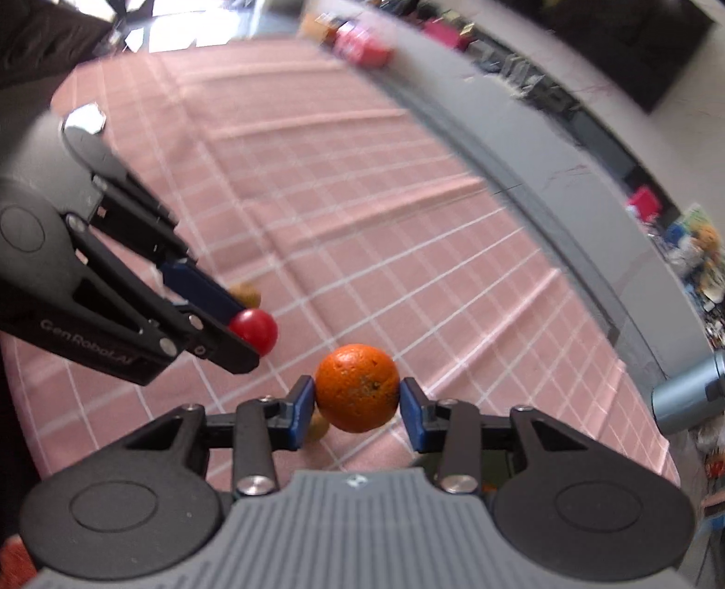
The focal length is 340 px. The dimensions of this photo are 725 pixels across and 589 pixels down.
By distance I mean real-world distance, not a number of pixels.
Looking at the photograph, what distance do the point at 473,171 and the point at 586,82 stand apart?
81.6cm

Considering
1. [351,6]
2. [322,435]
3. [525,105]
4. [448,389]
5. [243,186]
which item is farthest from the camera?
[351,6]

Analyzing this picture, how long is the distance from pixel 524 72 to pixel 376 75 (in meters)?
0.791

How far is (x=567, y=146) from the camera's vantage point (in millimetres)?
1229

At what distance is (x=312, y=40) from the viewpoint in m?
1.730

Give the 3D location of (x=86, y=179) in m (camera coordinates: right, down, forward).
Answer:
(-0.113, -0.048, 0.103)

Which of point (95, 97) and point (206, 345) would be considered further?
point (95, 97)

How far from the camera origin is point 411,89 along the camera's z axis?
5.413 ft

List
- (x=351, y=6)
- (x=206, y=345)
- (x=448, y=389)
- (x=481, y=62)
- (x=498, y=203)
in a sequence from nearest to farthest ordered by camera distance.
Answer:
1. (x=206, y=345)
2. (x=448, y=389)
3. (x=498, y=203)
4. (x=481, y=62)
5. (x=351, y=6)

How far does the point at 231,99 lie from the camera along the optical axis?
39.5cm

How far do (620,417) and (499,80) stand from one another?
5.322 ft

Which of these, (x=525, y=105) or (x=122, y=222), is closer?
(x=122, y=222)

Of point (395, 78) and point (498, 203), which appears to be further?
point (395, 78)

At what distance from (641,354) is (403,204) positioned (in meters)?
1.483

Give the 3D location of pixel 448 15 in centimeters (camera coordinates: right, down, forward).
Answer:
(51.6, -166.8, 152.9)

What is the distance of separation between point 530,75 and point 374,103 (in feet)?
4.698

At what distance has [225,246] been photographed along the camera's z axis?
0.274 m

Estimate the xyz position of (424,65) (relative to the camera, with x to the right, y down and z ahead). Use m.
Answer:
(0.336, -1.230, 1.555)

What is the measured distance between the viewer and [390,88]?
1574 mm

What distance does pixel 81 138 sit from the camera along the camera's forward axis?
0.113 metres

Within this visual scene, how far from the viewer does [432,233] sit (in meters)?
0.374

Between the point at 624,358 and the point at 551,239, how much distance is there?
59.6 centimetres

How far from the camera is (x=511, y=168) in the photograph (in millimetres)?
1492
